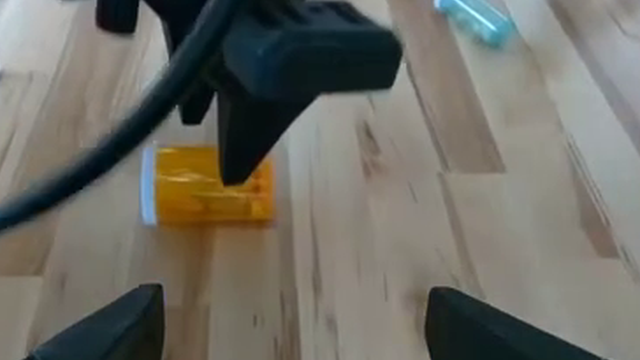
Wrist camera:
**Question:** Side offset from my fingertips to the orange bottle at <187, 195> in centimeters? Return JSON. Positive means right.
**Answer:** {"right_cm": -4.8}

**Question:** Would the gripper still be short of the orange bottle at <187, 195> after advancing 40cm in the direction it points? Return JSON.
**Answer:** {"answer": false}

